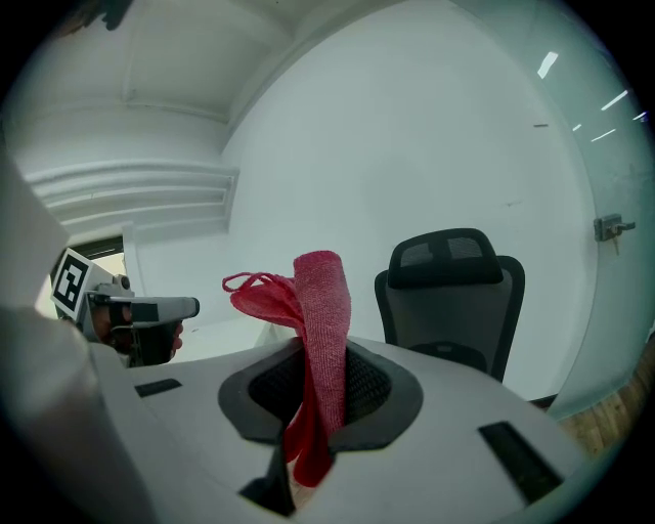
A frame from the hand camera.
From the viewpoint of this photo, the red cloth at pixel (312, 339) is 3.3 inches away.
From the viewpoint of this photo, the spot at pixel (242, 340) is 29.0 inches away.
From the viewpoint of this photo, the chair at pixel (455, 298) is 16.2 inches away.
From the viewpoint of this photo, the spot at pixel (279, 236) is 39.5 inches away.
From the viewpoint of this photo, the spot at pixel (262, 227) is 43.3 inches away.
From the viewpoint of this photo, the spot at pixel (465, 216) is 17.4 inches away.
